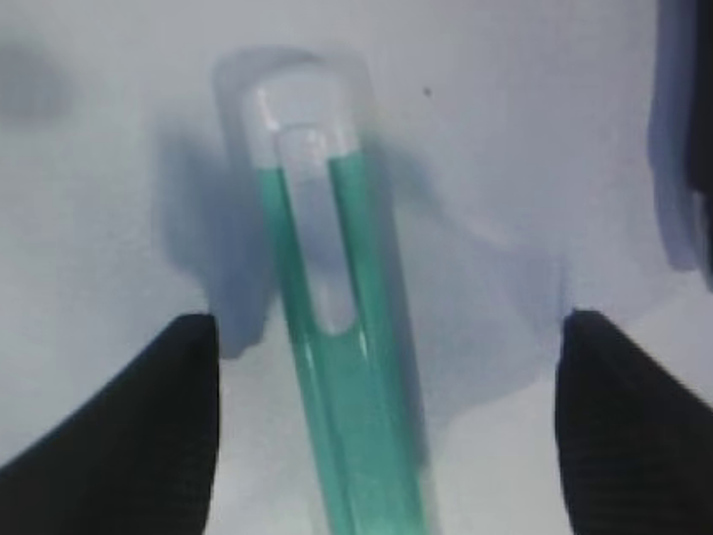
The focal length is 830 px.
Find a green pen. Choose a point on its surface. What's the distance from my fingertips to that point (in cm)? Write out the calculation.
Where the fingertips would meet: at (387, 373), depth ≈ 12.0 cm
Green pen: at (297, 112), depth ≈ 11.9 cm
Ahead = object depth - fingertip depth = 11.9 - 12.0 = -0.1 cm
Right of the fingertips ≈ -1.3 cm
Down from the fingertips ≈ -3.8 cm
Distance = sqrt(ahead^2 + right^2 + down^2) = sqrt((-0.1)^2 + (-1.3)^2 + (-3.8)^2) = 4.0 cm
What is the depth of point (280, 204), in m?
0.12
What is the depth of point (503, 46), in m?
0.12
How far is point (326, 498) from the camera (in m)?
0.13
